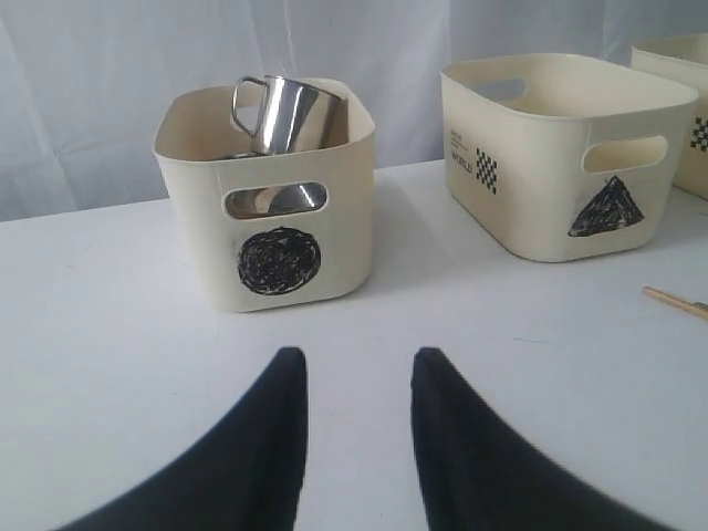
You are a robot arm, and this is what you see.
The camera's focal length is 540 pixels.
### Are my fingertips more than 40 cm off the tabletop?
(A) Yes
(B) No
B

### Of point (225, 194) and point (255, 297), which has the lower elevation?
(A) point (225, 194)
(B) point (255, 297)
B

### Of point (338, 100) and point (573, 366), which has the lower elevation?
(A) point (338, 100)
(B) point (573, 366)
B

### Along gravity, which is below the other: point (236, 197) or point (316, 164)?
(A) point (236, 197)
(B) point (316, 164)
A

